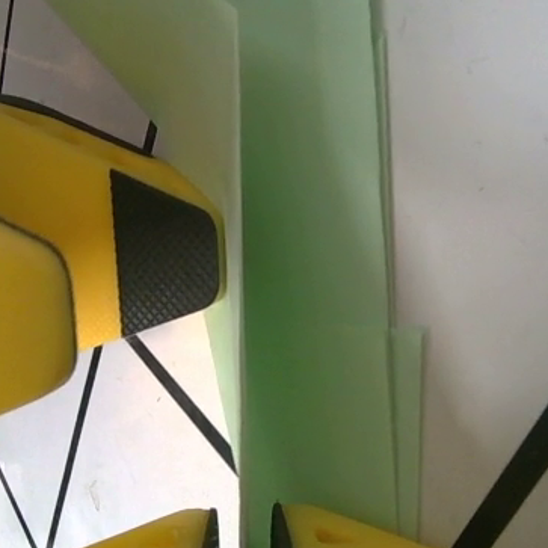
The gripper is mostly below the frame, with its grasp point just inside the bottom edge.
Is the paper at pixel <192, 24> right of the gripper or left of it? left
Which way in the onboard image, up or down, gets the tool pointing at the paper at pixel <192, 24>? up
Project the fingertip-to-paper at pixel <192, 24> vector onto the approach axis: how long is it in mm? 61 millimetres
